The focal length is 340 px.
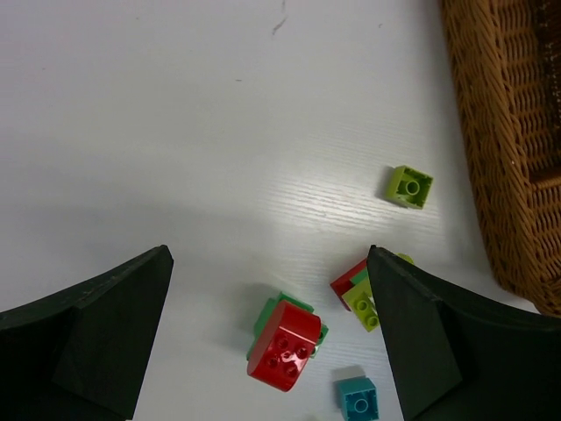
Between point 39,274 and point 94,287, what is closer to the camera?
point 94,287

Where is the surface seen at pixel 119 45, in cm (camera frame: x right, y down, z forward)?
(-14.2, -14.3, 29.5)

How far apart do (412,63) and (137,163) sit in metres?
0.274

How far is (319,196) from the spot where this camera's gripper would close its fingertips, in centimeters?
18.1

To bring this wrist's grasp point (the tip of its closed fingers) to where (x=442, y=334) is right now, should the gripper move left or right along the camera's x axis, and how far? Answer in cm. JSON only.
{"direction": "right", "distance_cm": 4.5}

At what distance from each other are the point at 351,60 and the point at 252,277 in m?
0.224

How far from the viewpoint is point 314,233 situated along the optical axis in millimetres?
324

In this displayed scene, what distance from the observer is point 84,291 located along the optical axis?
9.4 cm

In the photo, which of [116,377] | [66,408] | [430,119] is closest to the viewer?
[66,408]

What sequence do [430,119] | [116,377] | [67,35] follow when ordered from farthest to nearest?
[430,119] → [67,35] → [116,377]

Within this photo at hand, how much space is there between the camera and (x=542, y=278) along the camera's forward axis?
0.952ft

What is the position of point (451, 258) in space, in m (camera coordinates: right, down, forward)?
(0.169, 0.048, 0.344)

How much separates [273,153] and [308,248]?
0.095 metres

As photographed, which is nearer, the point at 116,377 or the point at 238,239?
the point at 116,377

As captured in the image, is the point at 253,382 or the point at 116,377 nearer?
the point at 116,377

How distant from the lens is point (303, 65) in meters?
0.316

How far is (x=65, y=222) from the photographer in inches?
11.58

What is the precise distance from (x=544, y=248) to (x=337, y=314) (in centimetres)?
22.2

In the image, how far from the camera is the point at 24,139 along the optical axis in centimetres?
28.8

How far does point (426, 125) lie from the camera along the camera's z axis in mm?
335

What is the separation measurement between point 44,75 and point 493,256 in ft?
1.455

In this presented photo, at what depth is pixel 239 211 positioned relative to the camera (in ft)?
1.029

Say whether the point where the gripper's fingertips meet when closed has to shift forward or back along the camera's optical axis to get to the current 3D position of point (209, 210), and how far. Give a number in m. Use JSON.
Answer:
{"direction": "forward", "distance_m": 0.161}

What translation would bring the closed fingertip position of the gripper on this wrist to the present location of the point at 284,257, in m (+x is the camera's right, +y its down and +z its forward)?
(0.007, 0.025, 0.171)

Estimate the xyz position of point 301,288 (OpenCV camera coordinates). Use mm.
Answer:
(17, 73, 324)

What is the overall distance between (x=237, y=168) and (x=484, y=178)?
0.234 metres

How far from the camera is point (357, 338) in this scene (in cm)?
33.3
